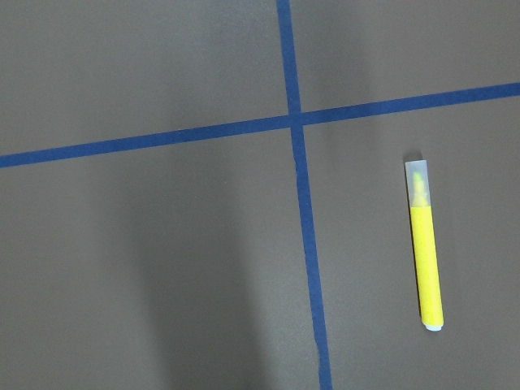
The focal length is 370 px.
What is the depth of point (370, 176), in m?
0.298
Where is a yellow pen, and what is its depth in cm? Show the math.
Position in the image: (426, 270)
Edges: (415, 160), (433, 331)
Apparent size = √((433 − 415)² + (331 − 160)²) = 172 px
Physical size ≈ 13.4 cm
Depth = focal length × physical size ÷ apparent size = 370 × 13.4 ÷ 172 = 28.8 cm
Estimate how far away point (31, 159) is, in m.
0.313
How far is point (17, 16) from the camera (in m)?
0.305
